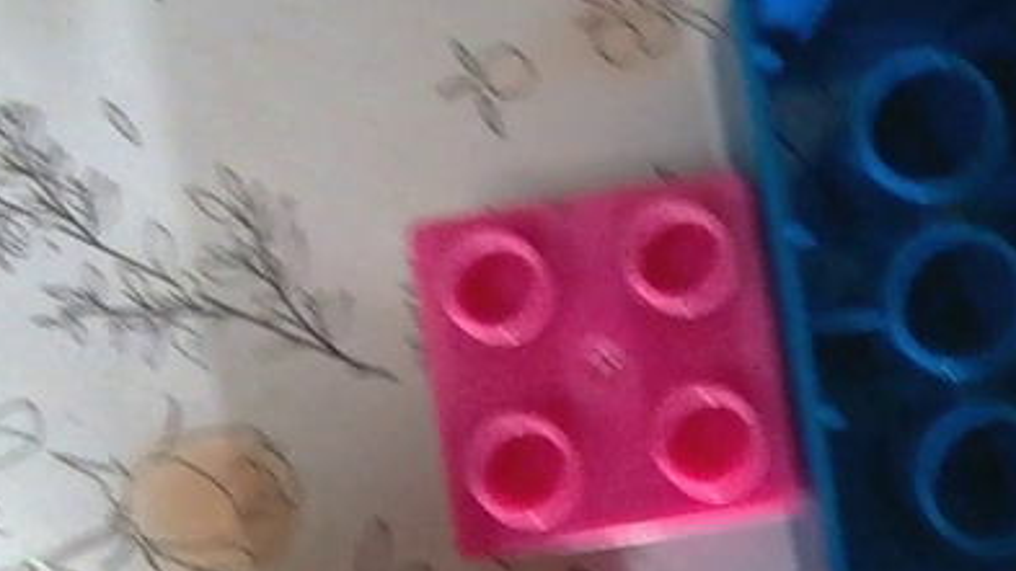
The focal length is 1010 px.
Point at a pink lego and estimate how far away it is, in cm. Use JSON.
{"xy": [601, 329], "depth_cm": 9.0}
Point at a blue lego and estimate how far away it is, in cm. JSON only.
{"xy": [929, 112], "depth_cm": 9.6}
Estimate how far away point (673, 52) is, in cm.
11.1
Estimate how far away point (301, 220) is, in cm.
11.2
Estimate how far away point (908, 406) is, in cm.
9.4
